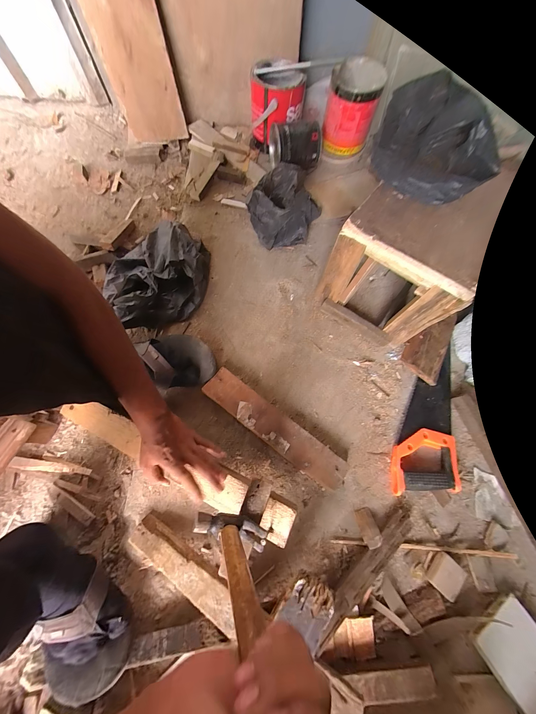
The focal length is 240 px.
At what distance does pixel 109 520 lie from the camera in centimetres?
44.5

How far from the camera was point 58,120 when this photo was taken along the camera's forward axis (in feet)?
2.863

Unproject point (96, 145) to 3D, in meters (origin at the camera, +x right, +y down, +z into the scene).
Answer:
(-0.576, -0.711, 0.796)

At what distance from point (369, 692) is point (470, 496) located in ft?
1.116

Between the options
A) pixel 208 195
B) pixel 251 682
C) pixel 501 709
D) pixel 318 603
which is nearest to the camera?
pixel 251 682

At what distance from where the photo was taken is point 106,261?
0.624 meters

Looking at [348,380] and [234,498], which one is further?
[348,380]

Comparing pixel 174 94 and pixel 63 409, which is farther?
pixel 174 94

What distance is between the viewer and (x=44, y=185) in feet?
2.395

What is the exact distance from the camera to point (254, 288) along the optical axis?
0.595 metres

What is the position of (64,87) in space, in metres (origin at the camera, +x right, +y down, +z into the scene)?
(-0.706, -0.938, 0.824)

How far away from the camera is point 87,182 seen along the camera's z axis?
735mm

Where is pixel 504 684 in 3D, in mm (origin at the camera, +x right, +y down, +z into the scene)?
(339, 470, 340)

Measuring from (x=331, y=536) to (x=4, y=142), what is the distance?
149.3cm

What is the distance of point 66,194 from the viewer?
28.28 inches

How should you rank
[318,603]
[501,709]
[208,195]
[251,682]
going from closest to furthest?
[251,682], [318,603], [501,709], [208,195]

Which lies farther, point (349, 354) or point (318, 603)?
point (349, 354)

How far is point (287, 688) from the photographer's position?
5.35 inches

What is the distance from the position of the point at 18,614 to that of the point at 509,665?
0.660 meters

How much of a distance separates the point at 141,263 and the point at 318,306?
0.460m

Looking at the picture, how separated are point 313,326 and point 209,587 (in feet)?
1.661

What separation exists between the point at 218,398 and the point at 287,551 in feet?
0.966

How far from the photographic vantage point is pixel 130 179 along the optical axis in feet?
2.578
